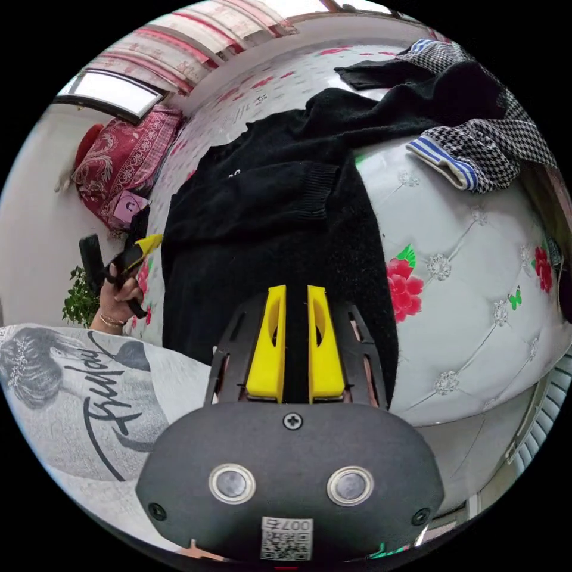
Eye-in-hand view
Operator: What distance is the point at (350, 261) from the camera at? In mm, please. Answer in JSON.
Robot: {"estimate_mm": 225}
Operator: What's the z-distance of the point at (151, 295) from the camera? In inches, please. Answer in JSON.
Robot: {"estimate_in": 23.5}
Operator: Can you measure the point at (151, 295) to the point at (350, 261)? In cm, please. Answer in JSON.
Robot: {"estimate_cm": 79.2}
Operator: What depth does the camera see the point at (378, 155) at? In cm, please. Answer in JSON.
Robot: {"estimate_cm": 22.1}
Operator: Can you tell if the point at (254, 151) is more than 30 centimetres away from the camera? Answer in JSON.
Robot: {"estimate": true}
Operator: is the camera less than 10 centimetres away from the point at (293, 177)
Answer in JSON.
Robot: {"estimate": false}
